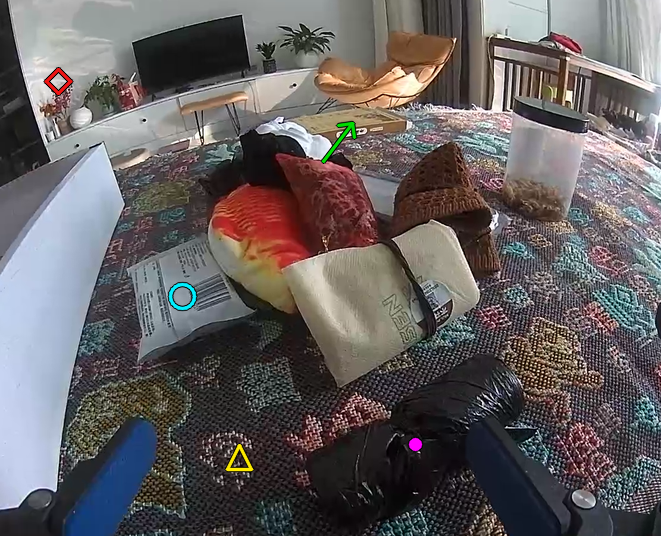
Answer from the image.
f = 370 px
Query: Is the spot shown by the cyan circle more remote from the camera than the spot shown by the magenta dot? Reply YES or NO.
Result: YES
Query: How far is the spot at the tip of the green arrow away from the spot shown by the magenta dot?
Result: ~0.564 metres
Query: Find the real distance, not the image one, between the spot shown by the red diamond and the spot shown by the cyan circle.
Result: Straight line: 3.290 metres.
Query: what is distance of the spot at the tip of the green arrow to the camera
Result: Depth: 0.600 metres.
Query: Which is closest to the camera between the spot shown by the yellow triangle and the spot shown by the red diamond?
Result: Should be the spot shown by the yellow triangle.
